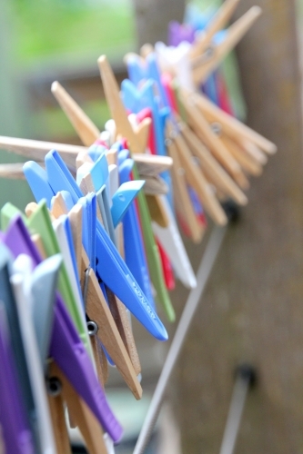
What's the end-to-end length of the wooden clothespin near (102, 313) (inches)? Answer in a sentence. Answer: The overall length of the wooden clothespin near (102, 313) works out to 2.8 inches.
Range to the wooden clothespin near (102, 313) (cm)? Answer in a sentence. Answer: The distance from the camera to the wooden clothespin near (102, 313) is 27.8 centimetres.
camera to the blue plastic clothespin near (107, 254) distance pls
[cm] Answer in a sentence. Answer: The depth of the blue plastic clothespin near (107, 254) is 28.8 centimetres.
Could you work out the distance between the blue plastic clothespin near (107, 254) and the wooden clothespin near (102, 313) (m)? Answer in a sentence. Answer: Measured point to point, the blue plastic clothespin near (107, 254) and the wooden clothespin near (102, 313) are 0.021 metres apart.
